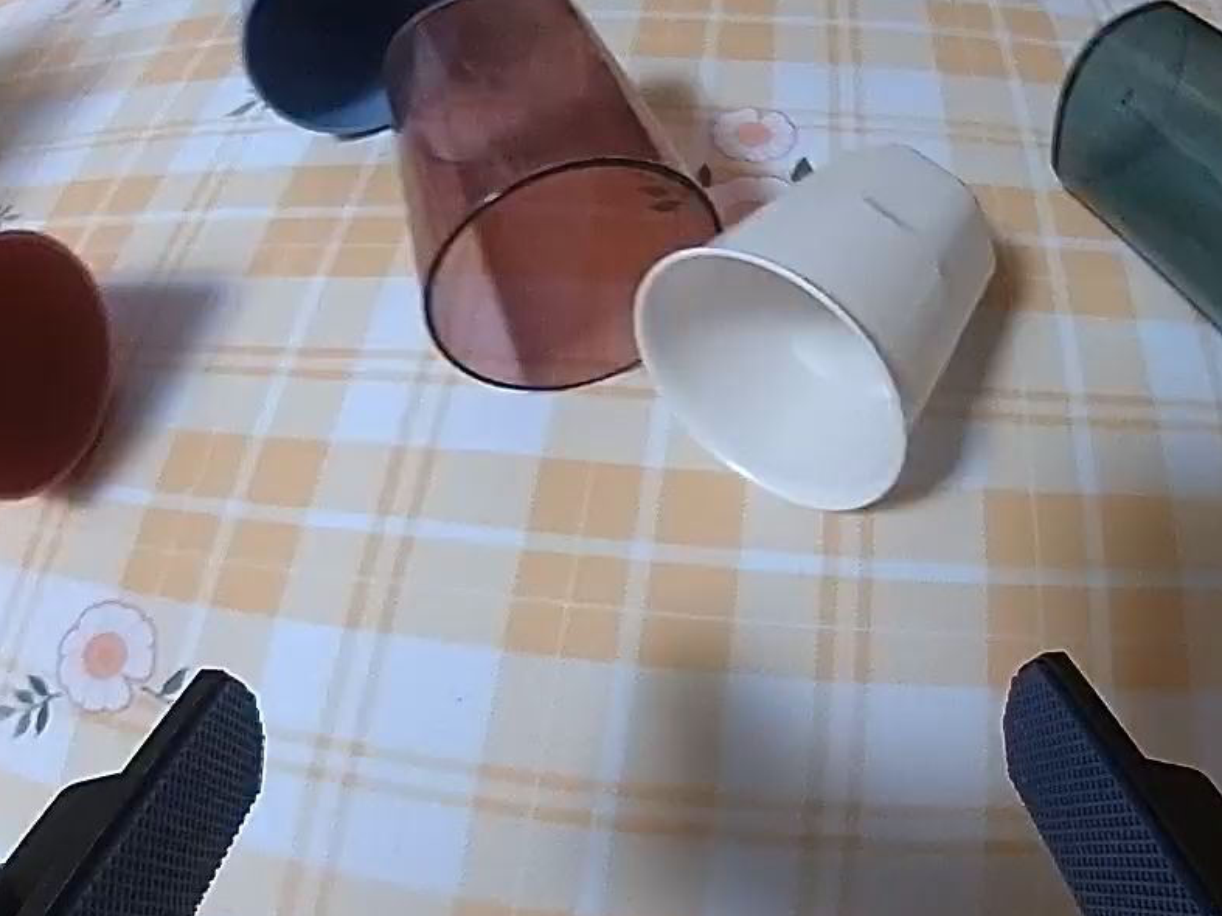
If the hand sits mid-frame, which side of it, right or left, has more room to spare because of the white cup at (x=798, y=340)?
Left.
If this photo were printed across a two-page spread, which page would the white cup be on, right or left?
Right.
